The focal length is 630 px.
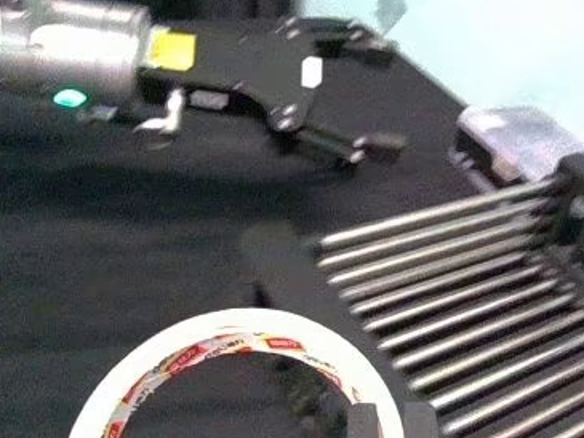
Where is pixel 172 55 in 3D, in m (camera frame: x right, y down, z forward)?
(-0.067, -0.092, 0.366)

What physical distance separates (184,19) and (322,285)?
36.33 inches

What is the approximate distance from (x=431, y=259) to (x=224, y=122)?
0.927 feet

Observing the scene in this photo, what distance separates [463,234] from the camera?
40.7 cm

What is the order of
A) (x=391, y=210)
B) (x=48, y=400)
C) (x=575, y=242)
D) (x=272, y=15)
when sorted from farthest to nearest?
(x=272, y=15), (x=391, y=210), (x=575, y=242), (x=48, y=400)

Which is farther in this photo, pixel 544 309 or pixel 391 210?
pixel 391 210

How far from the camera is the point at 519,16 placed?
59.8cm

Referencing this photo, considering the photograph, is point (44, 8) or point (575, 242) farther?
point (575, 242)

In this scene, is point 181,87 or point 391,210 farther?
point 391,210

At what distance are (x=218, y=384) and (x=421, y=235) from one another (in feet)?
0.484

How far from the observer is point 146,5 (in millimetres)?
1078

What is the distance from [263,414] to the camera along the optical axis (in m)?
0.340

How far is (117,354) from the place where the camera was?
0.371 meters

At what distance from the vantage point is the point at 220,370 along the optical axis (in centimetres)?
36.4

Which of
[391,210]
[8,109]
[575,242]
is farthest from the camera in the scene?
[8,109]

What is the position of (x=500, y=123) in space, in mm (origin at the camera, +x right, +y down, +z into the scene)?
(185, -85, 543)

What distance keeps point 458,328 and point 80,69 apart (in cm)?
26.8

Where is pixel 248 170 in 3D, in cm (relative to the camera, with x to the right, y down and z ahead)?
(-3.5, -4.1, 54.3)

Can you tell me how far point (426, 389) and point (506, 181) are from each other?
0.763 feet

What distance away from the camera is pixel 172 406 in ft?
1.124

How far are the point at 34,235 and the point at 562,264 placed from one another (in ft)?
1.220

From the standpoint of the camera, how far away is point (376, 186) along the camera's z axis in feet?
1.756

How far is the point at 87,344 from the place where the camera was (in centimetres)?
37.6
